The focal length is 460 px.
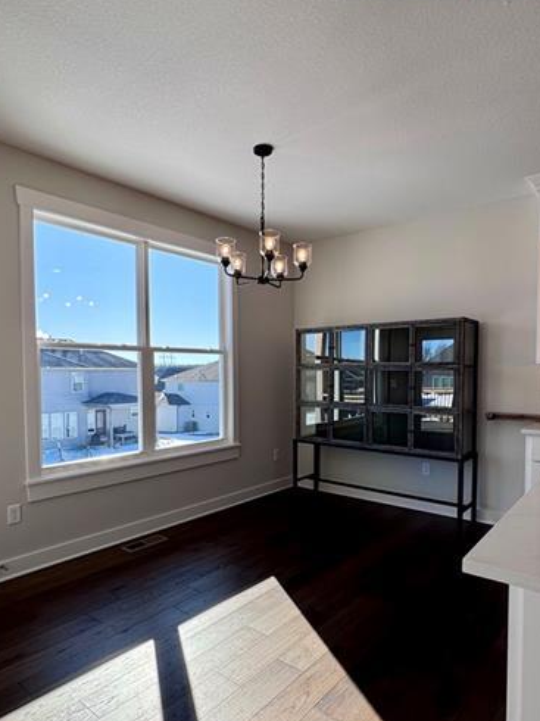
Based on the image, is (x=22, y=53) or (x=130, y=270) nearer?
(x=22, y=53)

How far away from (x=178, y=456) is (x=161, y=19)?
2.93 meters

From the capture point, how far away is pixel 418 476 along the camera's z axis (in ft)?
13.6

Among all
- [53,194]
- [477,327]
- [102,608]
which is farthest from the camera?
[477,327]

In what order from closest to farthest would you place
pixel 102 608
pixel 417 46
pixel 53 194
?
pixel 417 46, pixel 102 608, pixel 53 194

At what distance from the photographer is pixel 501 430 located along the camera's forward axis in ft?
12.3

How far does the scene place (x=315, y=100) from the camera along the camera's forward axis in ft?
8.04

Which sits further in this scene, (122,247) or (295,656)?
(122,247)

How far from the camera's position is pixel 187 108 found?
2.53m

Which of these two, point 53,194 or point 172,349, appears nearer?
point 53,194

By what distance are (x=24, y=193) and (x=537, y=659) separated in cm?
345

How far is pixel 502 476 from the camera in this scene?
3707mm

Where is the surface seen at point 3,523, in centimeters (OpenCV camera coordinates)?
(-165, 103, 289)

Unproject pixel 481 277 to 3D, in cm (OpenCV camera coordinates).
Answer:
(181, -69, 391)

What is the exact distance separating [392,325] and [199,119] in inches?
85.4

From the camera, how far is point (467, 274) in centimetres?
399

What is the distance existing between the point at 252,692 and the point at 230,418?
274 cm

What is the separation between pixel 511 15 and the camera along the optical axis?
1.82 metres

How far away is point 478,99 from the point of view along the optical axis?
2.40 m

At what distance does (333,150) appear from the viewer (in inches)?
118

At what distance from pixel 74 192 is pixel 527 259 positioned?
3.45 metres

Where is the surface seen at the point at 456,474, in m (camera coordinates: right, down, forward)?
(1.62, 1.00, 3.86)

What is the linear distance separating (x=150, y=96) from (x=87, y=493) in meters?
2.53
